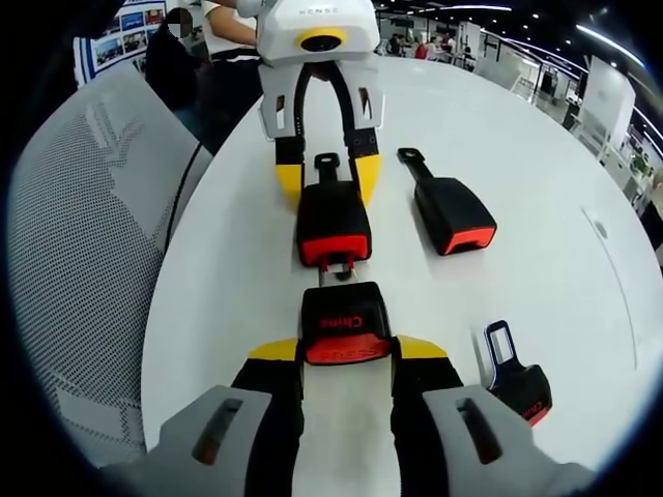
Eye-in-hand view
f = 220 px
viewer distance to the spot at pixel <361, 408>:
10.3 cm
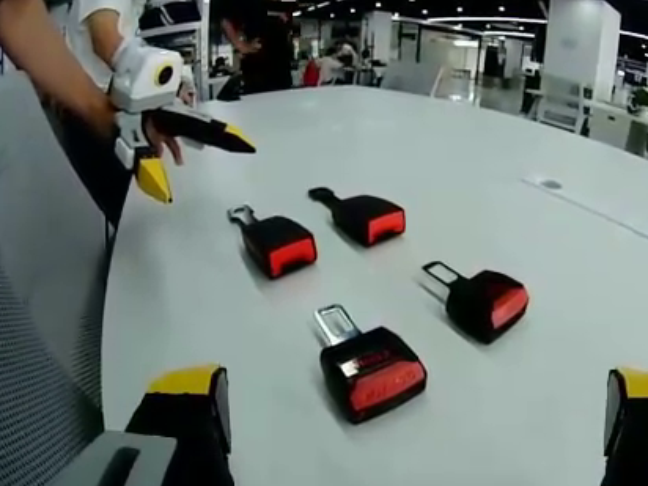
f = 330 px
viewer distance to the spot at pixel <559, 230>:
34.5 cm
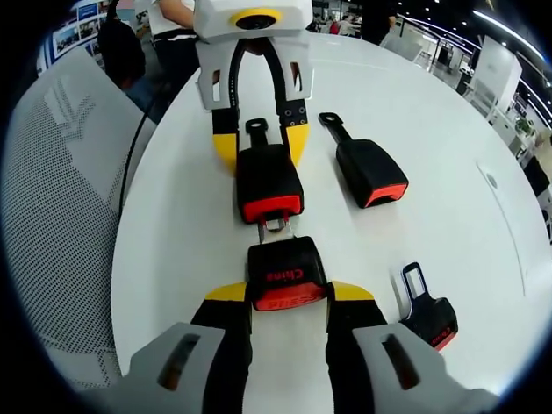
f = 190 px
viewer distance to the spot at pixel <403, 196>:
16.9 cm
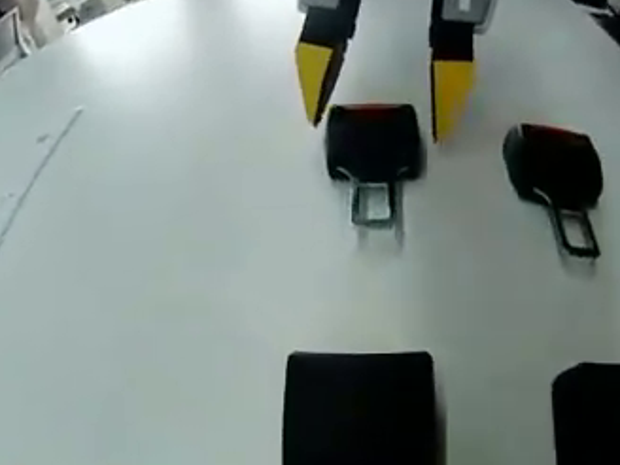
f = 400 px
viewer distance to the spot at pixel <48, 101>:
40.1 cm
